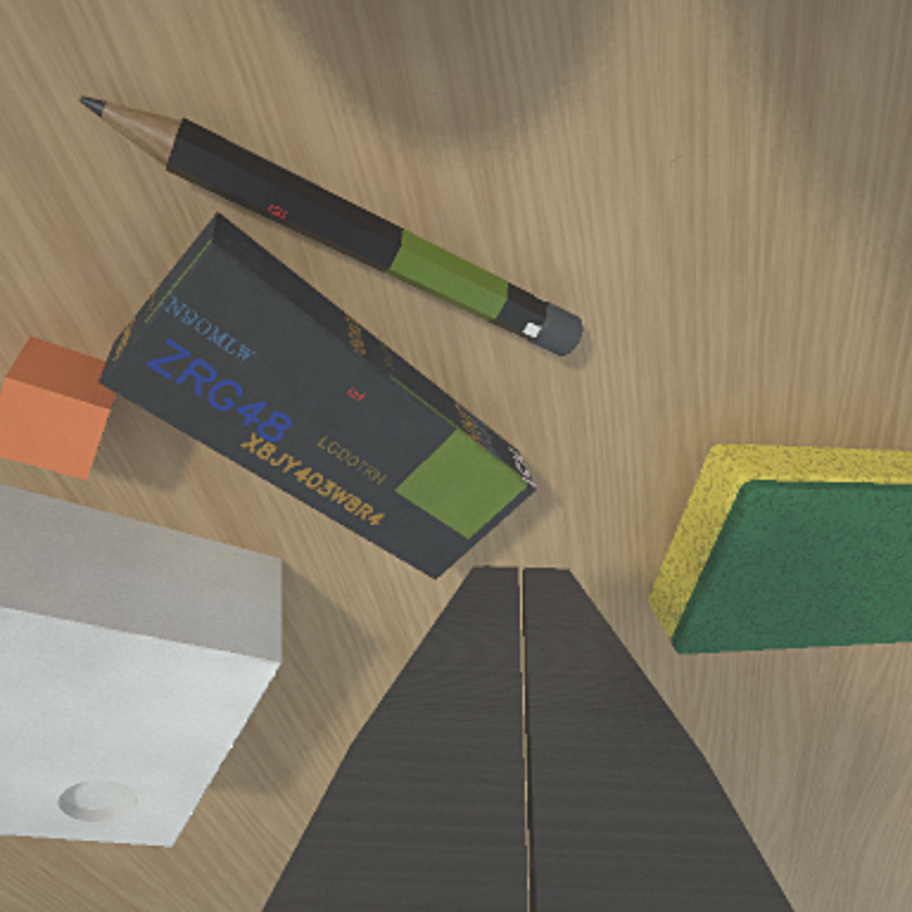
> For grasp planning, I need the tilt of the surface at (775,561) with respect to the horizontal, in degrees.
0
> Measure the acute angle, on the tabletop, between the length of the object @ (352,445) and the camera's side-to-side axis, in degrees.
45
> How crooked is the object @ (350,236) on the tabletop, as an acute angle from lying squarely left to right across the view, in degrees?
29
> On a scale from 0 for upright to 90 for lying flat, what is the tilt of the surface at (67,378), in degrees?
0
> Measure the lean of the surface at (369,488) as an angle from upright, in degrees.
90
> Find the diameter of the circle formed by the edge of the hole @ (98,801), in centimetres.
1.9
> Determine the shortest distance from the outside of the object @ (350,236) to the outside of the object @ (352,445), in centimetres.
0.4
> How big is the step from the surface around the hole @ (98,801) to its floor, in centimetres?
0.3
